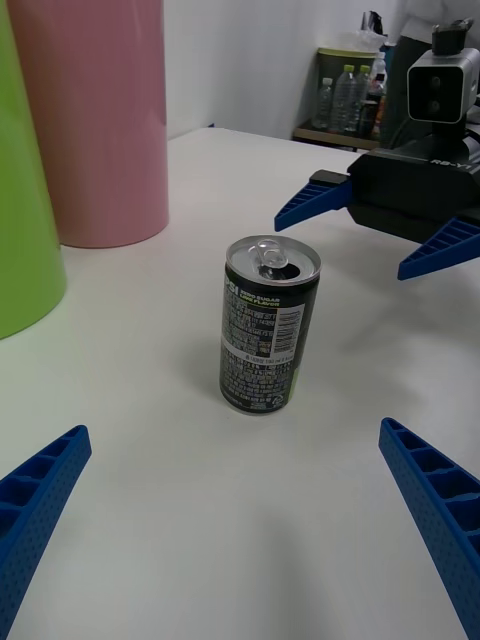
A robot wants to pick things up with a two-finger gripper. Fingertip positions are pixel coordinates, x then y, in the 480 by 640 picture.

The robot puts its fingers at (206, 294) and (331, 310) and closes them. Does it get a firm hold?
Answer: Yes

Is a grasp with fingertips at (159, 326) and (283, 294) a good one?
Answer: No

